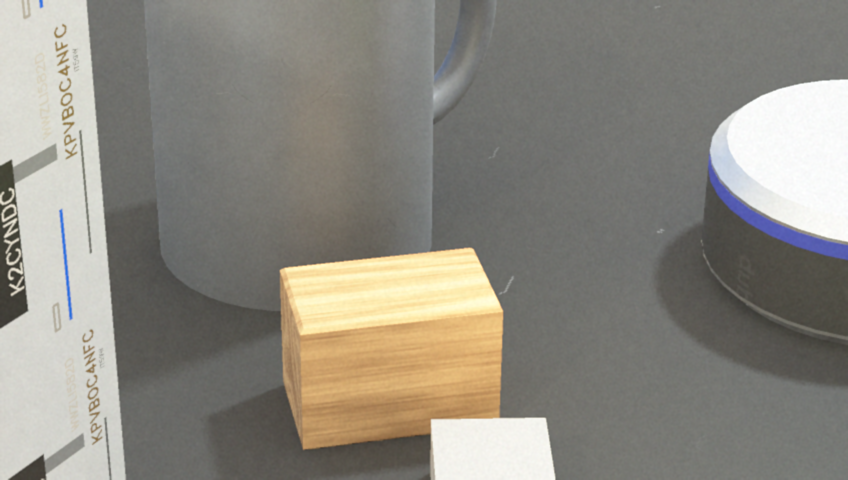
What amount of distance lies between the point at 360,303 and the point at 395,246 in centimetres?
6.3

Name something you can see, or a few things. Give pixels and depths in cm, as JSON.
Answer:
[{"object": "block", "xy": [389, 346], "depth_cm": 44.2}]

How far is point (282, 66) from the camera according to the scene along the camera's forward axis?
468mm

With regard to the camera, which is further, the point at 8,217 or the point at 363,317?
the point at 363,317

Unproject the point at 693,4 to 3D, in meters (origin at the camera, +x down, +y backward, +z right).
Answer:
(-0.078, -0.666, 0.089)

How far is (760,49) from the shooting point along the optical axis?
63.6 centimetres

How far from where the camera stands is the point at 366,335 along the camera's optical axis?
1.442ft

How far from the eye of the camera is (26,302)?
1.074 feet

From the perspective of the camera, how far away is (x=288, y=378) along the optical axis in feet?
1.52

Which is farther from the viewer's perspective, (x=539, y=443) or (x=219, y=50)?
(x=219, y=50)

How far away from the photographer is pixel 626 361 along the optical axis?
485 mm

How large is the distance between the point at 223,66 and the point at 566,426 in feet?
0.38

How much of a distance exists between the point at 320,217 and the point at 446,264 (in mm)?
44

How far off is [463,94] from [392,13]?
8.4 centimetres

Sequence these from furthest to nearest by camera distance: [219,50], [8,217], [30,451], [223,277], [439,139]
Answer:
1. [439,139]
2. [223,277]
3. [219,50]
4. [30,451]
5. [8,217]

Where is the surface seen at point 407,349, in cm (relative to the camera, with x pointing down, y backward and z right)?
(2.4, -44.4, -0.4)

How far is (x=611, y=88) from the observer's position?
2.006 ft

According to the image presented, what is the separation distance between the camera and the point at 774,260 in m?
0.49
